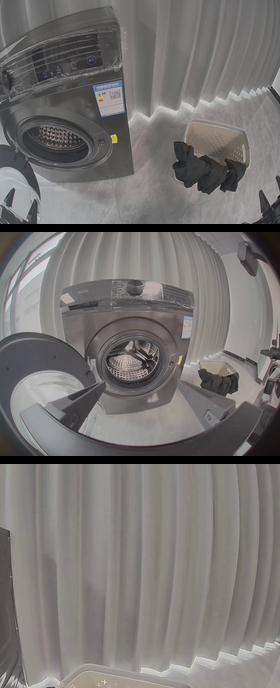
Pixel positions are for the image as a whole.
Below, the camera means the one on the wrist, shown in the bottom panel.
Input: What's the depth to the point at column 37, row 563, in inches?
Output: 30.9in
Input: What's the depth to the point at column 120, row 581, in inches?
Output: 36.7in
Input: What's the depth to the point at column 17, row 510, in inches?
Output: 26.7in
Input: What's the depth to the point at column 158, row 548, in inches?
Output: 38.4in
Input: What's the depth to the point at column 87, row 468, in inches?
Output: 32.3in
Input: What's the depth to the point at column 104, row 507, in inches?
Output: 32.2in
